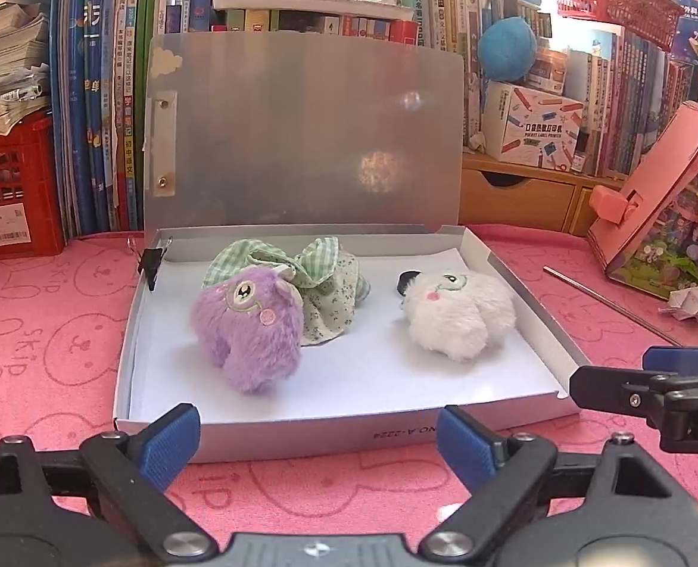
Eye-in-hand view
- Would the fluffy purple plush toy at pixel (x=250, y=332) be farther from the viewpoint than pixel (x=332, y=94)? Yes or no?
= No.
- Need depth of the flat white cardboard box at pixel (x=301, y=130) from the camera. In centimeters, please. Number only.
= 41.0
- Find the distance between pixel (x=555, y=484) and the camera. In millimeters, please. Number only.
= 87
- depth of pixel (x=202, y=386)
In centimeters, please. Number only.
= 25.7
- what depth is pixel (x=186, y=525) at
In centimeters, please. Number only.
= 6.1
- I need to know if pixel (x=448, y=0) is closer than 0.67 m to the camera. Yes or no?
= Yes.
